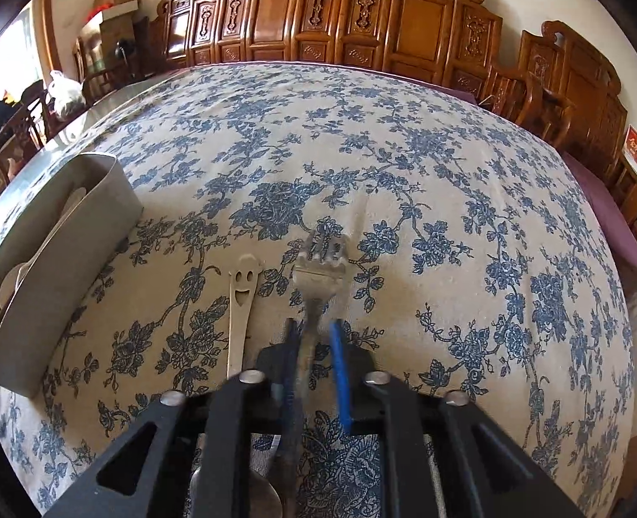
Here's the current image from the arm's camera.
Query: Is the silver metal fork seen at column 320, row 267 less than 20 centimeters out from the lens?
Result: yes
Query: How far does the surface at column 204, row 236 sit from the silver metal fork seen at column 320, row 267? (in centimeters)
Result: 8.9 centimeters
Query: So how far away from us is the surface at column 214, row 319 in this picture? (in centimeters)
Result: 13.1 centimeters
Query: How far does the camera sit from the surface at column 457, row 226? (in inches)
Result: 7.0 inches
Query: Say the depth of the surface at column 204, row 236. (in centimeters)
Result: 16.5 centimeters
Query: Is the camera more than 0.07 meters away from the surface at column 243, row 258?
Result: yes
